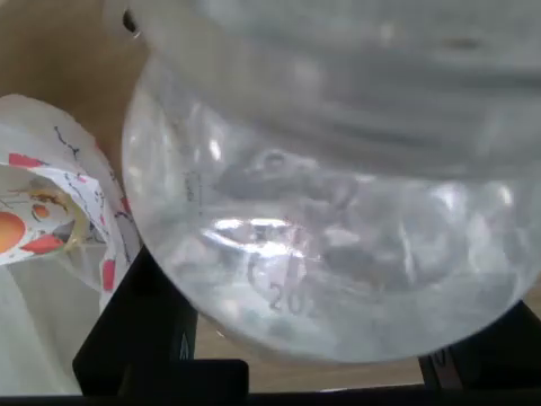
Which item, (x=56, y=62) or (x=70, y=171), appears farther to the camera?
(x=56, y=62)

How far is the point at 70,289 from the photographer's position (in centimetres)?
41.1

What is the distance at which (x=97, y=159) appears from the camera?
0.33m

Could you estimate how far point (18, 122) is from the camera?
0.967 ft

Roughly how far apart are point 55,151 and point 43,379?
24.5cm

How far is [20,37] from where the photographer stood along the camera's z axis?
443 mm

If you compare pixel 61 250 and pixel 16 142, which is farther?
pixel 61 250

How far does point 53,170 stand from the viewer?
0.29 meters

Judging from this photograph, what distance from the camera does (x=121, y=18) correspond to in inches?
15.50

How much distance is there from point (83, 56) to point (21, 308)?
0.28m

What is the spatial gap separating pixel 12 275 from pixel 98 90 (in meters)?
0.22

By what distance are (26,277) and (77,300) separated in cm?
5.8

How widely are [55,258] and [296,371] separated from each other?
0.933ft

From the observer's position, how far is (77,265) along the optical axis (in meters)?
0.40

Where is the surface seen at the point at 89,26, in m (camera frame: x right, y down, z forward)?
(-0.204, -0.199, 0.409)

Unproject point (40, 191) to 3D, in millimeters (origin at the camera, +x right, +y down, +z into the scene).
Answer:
(-220, -11, 346)

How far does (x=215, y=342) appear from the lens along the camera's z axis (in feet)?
1.17

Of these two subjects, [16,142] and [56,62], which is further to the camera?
[56,62]

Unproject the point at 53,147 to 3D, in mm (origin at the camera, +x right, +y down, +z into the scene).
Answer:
(-178, -46, 297)

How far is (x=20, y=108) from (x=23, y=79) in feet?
0.59

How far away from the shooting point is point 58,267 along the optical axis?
409 mm
